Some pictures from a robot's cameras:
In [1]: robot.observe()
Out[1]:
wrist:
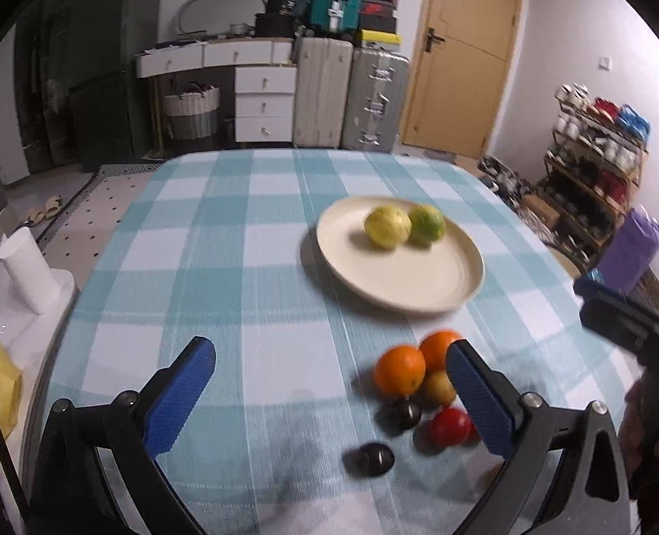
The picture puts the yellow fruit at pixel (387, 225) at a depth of 0.342 m.
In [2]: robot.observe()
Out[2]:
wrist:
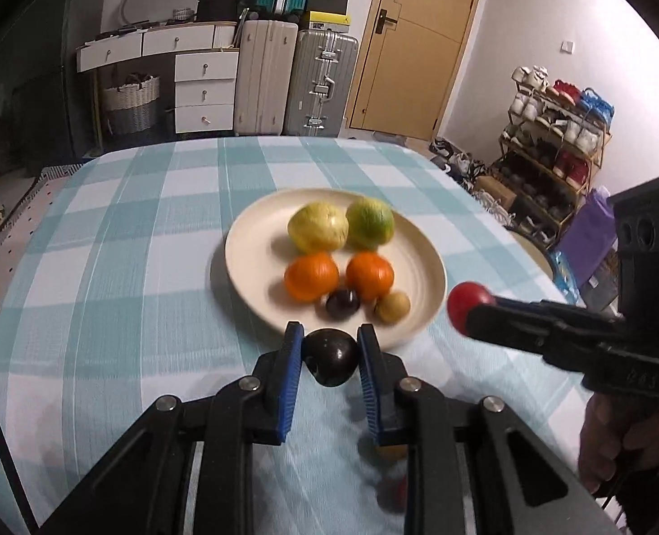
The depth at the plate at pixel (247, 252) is 0.275 m.
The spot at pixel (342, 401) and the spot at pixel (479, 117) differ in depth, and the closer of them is the spot at pixel (342, 401).
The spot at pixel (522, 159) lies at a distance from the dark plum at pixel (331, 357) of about 2.260 m.
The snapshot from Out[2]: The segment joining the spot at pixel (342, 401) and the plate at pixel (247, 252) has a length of 0.170 m.
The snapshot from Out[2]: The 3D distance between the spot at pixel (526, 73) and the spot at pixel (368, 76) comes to 1.354 m.
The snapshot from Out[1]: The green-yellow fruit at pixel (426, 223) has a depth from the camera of 0.363 m.
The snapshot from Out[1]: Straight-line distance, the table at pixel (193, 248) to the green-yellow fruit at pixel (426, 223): 0.320 m.
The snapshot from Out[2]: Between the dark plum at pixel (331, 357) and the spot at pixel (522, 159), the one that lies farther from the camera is the spot at pixel (522, 159).
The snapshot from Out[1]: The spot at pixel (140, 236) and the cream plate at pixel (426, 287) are 0.411 m apart.
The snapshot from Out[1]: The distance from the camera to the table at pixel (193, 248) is 0.338 m.
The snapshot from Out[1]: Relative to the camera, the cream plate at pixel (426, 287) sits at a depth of 0.331 m.
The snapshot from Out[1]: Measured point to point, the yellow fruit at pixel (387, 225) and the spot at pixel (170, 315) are 0.278 m apart.
